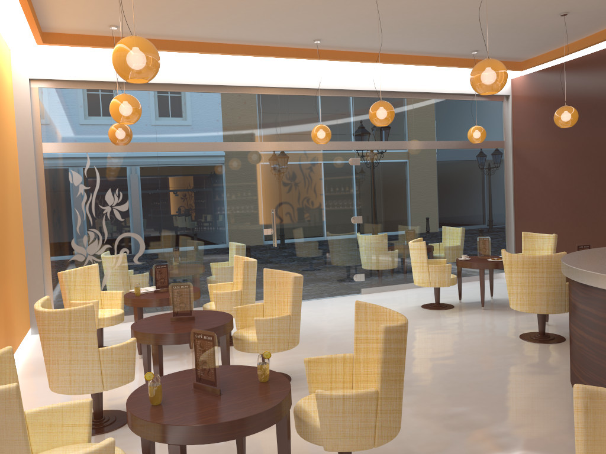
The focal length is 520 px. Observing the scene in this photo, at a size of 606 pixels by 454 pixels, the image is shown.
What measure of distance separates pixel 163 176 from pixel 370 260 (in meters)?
3.76

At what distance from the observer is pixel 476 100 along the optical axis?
9.82 metres

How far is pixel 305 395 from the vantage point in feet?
14.9

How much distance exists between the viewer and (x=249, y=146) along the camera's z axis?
830 cm

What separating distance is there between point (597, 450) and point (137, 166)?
7.08 metres

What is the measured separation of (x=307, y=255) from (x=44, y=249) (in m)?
3.94

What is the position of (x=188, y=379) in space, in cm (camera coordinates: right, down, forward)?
(-66, 88, 304)

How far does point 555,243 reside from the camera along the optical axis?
7781 mm

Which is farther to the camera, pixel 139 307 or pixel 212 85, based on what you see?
pixel 212 85

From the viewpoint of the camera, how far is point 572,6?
670 cm

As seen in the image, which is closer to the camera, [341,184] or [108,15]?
[108,15]

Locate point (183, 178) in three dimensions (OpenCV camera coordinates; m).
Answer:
(-1.81, -0.74, 7.97)

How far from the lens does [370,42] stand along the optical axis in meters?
7.86

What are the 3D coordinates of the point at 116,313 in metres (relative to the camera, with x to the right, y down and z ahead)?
(-2.17, 1.01, 6.11)

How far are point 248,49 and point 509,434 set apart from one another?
617 cm

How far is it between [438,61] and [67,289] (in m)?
6.77

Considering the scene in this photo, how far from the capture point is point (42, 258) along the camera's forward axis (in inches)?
288

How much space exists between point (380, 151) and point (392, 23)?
2532 mm

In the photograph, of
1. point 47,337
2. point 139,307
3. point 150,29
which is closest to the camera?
point 47,337

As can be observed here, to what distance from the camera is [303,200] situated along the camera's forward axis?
28.4 feet

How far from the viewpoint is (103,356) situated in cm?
381

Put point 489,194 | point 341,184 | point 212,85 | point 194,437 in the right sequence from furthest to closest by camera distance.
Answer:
point 489,194, point 341,184, point 212,85, point 194,437

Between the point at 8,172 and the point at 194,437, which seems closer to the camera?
the point at 194,437
